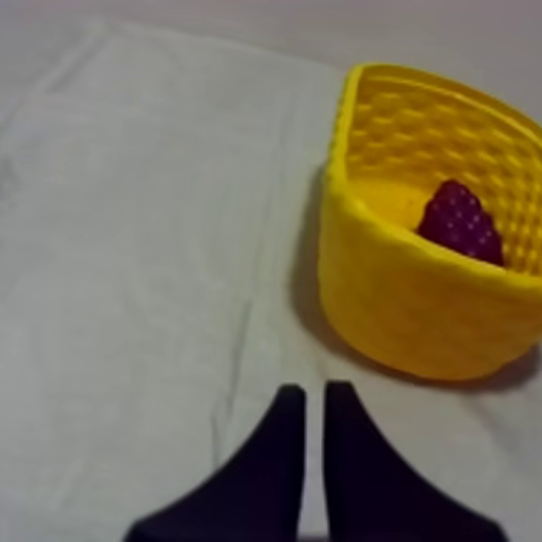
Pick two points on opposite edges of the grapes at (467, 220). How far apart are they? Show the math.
Actual size: about 5.9 cm
Edge pixels: (427, 204), (499, 233)
Size in pixels = sqrt((499 - 427)^2 + (233 - 204)^2) = 78 px
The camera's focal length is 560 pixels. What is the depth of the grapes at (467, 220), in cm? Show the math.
Depth = focal length * actual size / size in pixels = 560 * 5.9 / 78 = 42.4 cm
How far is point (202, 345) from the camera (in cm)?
31.1
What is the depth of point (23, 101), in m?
0.430
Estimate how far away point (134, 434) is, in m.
0.259
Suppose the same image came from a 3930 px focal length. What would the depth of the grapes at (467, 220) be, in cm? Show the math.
Depth = focal length * actual size / size in pixels = 3930 * 5.9 / 78 = 297.3 cm
